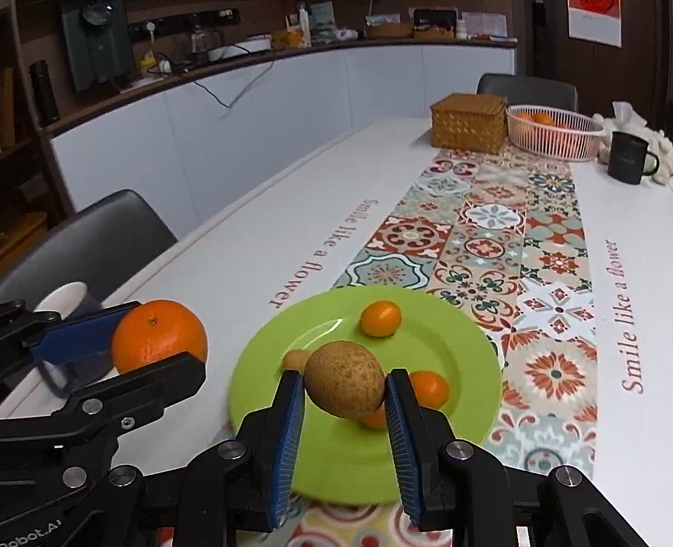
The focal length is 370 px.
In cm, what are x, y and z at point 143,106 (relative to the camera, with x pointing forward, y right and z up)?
(88.5, -55.6, 48.2)

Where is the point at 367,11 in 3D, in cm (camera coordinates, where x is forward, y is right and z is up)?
(176.1, 16.9, 153.2)

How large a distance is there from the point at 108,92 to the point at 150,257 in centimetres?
102.2

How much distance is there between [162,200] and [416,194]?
0.813m

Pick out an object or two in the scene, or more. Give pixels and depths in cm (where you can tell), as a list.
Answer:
- small brown fruit (295, 360)
- brown round fruit (346, 378): 10.7 cm

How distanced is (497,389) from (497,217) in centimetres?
32.2

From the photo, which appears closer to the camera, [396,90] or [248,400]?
[248,400]

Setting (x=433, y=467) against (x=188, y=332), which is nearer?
(x=433, y=467)

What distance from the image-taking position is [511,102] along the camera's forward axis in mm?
1023

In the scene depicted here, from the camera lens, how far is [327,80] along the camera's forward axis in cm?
163.4

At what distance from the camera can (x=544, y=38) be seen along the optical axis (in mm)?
1540

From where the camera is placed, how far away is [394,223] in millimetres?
512

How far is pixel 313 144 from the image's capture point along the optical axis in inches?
64.79

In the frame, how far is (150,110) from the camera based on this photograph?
2.987 ft

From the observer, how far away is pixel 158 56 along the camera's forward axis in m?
1.212

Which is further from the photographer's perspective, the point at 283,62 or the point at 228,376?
the point at 283,62

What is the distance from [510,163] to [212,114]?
3.085 ft

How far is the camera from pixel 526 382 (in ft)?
0.893
